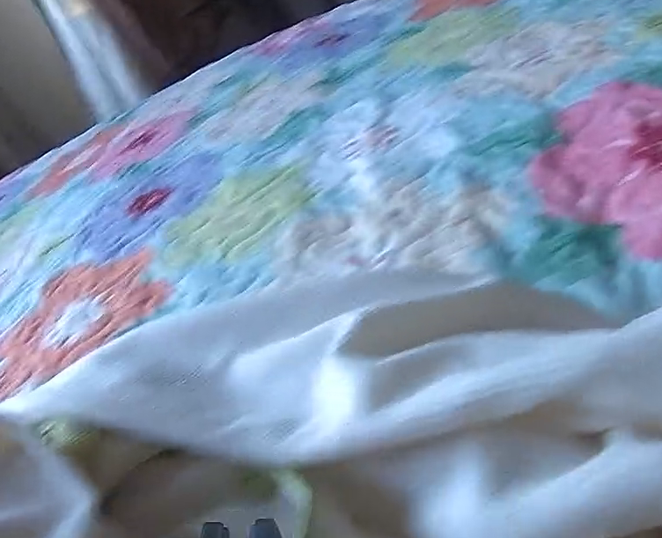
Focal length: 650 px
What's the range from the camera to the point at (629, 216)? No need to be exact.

30 cm

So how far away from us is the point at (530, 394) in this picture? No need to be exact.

18 cm

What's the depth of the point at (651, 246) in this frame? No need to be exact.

28 cm

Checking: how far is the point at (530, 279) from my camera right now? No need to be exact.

30 cm

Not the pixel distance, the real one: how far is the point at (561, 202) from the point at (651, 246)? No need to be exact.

6 cm

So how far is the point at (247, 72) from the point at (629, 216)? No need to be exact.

61 cm

